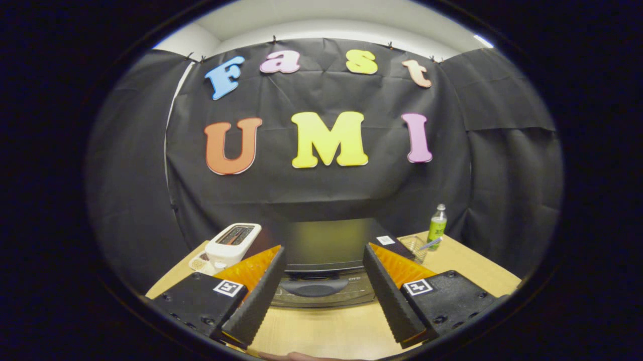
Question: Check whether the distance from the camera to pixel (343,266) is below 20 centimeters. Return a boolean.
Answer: false

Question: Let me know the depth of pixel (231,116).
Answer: about 65.1 centimeters

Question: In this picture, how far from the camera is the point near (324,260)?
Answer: about 26.2 centimeters

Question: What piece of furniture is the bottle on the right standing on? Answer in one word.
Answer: Table

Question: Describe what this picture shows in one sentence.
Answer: A fisheye view shows two black and orange gripper fingers over a light wooden surface with a few items on it, in front of a black curtain with colourful letters.

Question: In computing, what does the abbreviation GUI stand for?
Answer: Graphical user interface

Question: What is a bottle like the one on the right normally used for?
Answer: It is normally used for holding a drink.

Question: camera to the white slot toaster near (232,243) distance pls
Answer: about 36.1 centimeters

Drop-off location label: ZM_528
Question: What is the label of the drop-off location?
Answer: The drop-off location label is ZM_528.

